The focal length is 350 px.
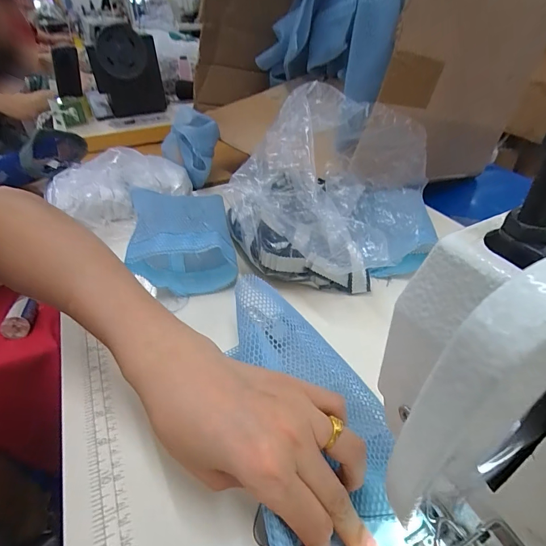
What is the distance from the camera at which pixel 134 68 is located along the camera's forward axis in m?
0.870

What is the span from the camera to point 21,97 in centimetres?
103.3

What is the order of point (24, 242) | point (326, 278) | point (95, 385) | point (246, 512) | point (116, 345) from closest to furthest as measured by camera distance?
point (116, 345) → point (246, 512) → point (24, 242) → point (95, 385) → point (326, 278)

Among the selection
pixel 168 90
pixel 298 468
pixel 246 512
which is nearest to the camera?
pixel 298 468

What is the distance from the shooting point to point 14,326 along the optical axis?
0.550 metres

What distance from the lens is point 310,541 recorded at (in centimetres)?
18.3

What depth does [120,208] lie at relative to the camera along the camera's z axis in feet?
1.694

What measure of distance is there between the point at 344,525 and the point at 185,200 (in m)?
0.422

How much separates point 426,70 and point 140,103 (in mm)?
805

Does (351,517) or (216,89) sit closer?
(351,517)

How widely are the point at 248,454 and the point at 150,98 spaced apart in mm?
1018

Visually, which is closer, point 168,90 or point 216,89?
point 216,89

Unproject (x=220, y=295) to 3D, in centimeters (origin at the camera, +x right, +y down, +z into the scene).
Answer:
(-6.1, 2.7, 40.2)

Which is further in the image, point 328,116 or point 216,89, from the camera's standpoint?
point 216,89

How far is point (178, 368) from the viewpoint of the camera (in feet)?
0.671

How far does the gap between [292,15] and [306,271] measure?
0.532 metres

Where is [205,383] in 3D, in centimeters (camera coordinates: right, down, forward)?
(-3.9, 6.4, 20.1)

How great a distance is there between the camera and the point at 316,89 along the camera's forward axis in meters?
0.338

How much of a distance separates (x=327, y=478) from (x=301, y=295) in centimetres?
22.7

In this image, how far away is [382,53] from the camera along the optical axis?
1.253ft

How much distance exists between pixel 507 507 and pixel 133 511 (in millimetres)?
233

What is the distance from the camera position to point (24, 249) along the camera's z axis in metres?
0.257

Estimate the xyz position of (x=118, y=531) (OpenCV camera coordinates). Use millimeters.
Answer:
(-101, 169, 228)
